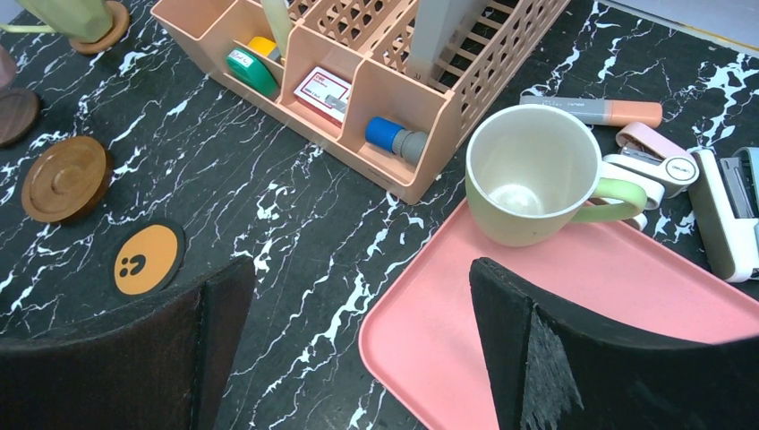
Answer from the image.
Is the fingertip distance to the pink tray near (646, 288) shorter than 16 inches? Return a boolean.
true
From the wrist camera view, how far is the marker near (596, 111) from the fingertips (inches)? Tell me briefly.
approx 11.8 inches
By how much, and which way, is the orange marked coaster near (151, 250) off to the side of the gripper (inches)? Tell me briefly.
8.9 inches to the left, more or less.
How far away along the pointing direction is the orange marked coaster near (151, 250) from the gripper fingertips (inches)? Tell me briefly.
5.9 inches from the fingertips.
